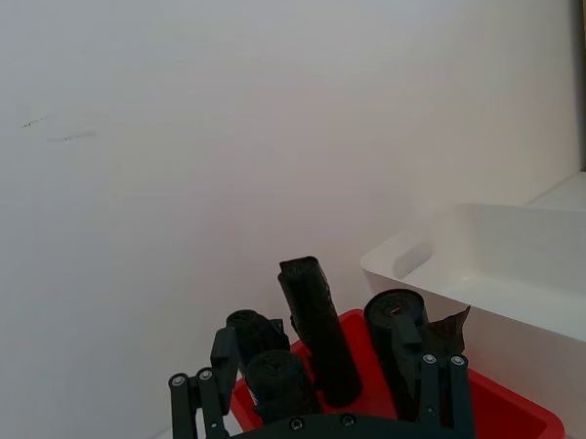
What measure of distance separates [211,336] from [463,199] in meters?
0.460

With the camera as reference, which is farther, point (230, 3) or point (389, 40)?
point (389, 40)

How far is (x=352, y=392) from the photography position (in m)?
0.414

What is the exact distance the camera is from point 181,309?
0.456 metres

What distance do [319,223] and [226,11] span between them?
0.928 ft

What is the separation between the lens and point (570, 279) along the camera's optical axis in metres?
0.445

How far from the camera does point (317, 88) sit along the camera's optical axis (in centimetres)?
49.1

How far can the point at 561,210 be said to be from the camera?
1.387ft

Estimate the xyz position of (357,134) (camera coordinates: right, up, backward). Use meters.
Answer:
(0.090, 0.119, -0.529)

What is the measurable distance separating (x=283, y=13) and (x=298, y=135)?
0.146 meters

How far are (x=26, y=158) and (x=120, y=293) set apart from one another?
164 millimetres

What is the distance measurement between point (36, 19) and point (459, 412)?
0.447 meters

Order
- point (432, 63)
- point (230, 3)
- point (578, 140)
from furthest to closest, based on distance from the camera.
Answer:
point (578, 140) > point (432, 63) > point (230, 3)

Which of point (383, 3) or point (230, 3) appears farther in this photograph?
point (383, 3)

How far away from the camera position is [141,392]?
44.9 cm

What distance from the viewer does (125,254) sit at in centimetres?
41.9

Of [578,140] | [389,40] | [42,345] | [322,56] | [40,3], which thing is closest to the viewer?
[40,3]

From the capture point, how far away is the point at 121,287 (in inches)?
16.60

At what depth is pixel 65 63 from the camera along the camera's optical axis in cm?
36.7

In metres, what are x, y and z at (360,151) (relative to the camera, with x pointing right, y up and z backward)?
(0.095, 0.095, -0.536)

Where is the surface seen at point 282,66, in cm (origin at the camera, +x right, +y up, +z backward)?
(-1.3, 18.7, -46.5)

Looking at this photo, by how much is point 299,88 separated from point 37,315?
38.3cm
